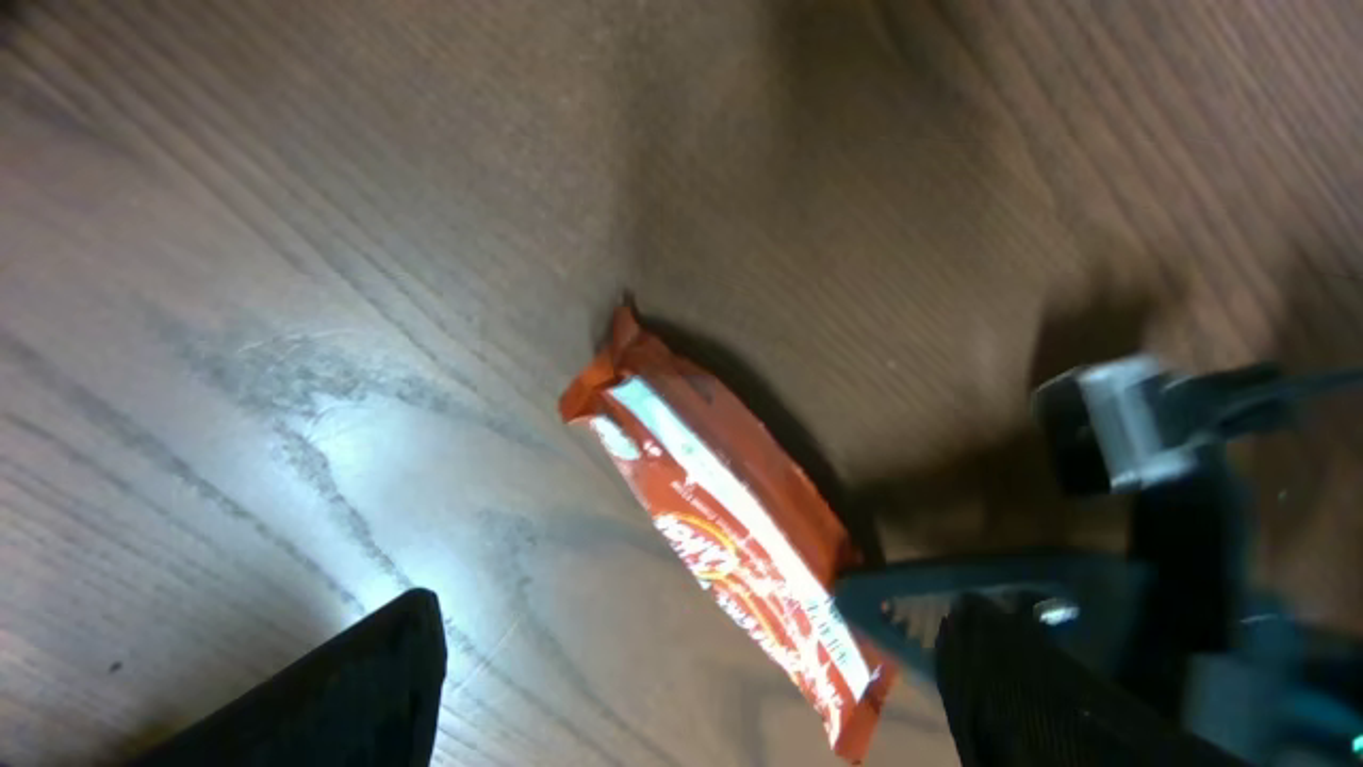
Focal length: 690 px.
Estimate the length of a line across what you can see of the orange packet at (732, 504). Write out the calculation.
Real span ≈ 16.2 cm
Edges: (606, 350), (885, 691)
Span in pixels = √((885 - 606)² + (691 - 350)²) = 441 px
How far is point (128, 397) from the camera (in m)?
0.215
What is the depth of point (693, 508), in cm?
22.6
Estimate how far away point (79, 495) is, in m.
0.217
